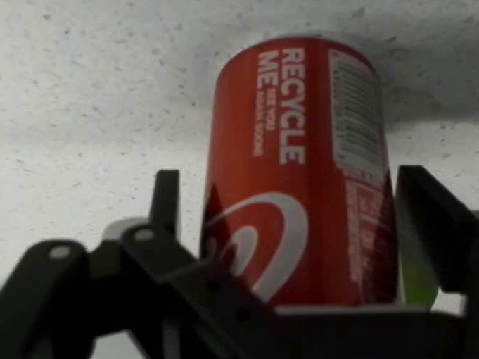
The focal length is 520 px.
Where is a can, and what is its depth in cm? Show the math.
Pixel: (295, 122)
Edges: (207, 171), (388, 171)
Size in pixels = 388 - 207 = 181 px
Actual size ~ 5.1 cm
Distance = focal length * actual size / size in pixels = 520 * 5.1 / 181 = 14.7 cm
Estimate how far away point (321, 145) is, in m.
0.139
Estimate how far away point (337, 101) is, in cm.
14.8
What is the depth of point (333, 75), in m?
0.152
